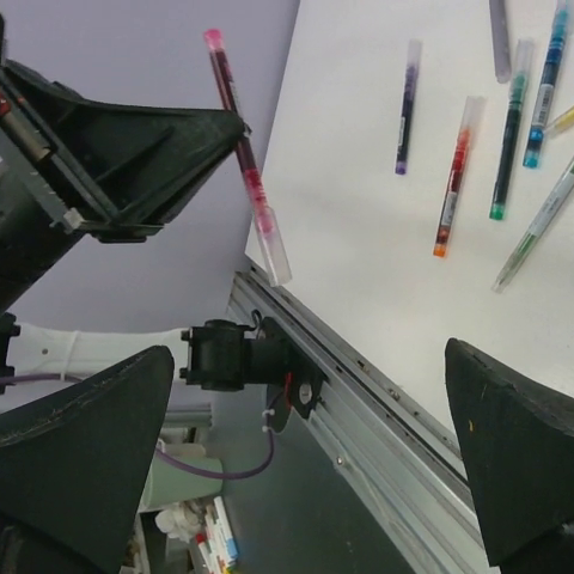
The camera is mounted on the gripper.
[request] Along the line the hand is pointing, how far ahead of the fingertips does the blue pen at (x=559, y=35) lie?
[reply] 274mm
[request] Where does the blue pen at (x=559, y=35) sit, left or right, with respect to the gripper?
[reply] Right
